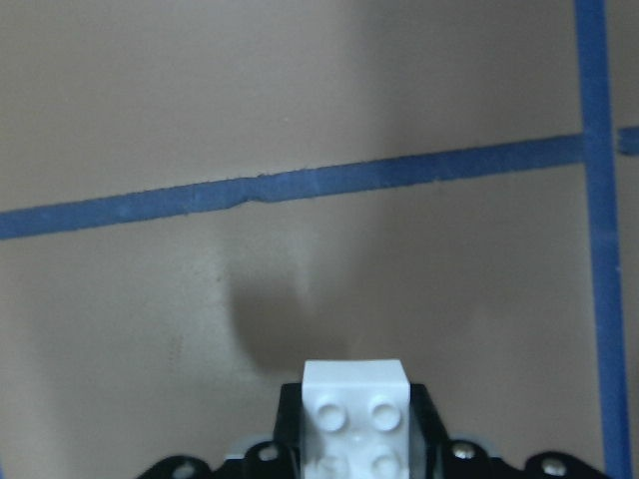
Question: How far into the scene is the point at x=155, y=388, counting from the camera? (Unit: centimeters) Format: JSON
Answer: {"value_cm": 19.5}

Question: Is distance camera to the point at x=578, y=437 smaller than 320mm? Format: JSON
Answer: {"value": true}

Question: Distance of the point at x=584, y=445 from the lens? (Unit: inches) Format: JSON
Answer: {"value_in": 7.5}

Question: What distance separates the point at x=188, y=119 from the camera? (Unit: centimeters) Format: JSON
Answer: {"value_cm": 18.3}

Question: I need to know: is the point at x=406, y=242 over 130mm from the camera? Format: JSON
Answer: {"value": true}

